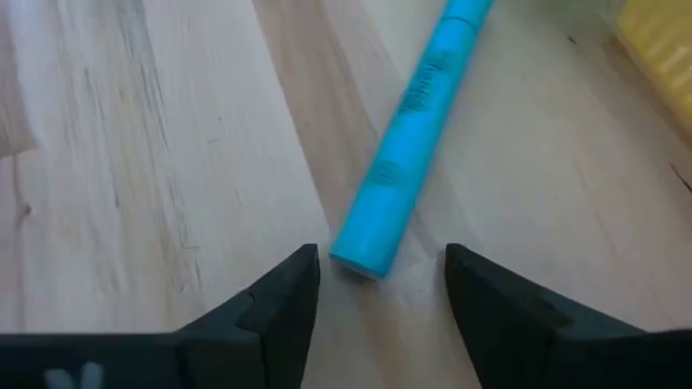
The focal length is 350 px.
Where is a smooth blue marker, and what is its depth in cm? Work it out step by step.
Position in the image: (411, 141)
Edge pixels: (392, 122), (438, 142)
Span in pixels = √((438 − 392)² + (142 − 122)²) = 50 px
Real span ≈ 1.4 cm
Distance from the camera = focal length × real span / span in pixels = 350 × 1.4 / 50 = 9.8 cm
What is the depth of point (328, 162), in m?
0.11
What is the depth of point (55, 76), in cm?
11.8
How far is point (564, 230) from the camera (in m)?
0.10
